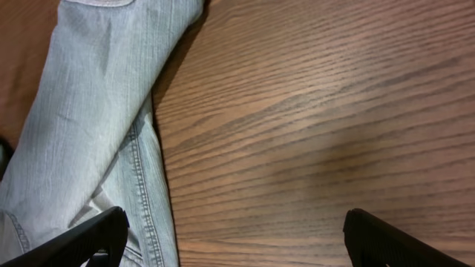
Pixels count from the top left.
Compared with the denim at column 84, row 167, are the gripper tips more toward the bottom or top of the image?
Bottom.
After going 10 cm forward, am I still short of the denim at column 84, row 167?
Yes.
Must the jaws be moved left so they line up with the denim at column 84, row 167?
Yes.
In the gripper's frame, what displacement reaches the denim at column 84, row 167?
Left 17.4 cm, then down 8.1 cm, then forward 16.1 cm.
